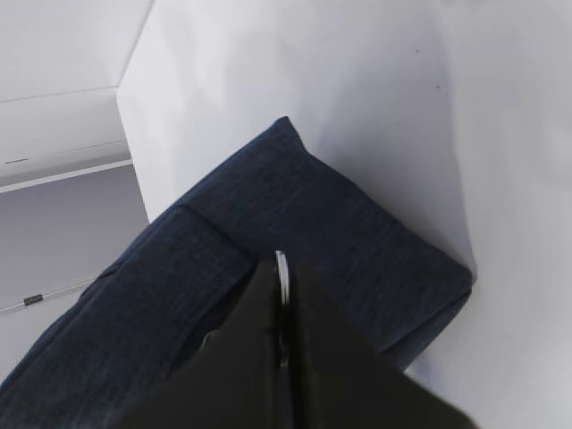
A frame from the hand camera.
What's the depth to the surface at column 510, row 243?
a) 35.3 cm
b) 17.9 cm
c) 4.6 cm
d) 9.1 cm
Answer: b
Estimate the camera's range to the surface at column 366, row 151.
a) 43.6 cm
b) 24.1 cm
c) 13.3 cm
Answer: b
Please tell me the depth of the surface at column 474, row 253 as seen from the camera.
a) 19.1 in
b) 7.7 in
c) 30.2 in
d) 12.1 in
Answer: b
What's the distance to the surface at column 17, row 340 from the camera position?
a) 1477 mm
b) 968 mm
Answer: a
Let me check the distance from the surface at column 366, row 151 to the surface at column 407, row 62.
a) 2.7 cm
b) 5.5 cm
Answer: b
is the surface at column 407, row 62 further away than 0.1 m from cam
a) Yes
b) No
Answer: a
